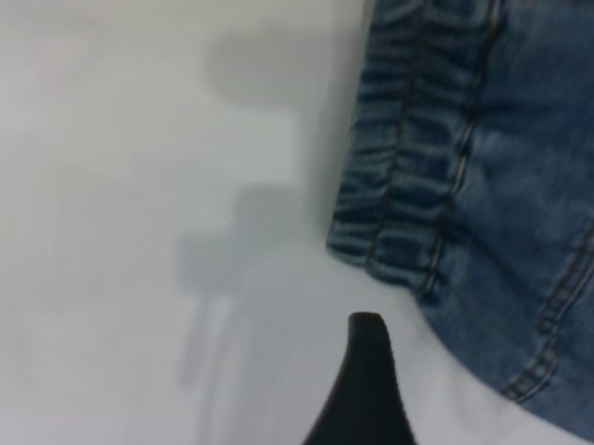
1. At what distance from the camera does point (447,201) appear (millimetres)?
215 mm
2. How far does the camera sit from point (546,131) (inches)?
8.2 in
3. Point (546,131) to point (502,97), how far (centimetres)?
2.0 cm
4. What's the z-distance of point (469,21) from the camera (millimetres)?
197 mm
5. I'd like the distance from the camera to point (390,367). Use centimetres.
10.3 cm
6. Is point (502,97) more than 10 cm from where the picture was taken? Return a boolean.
True
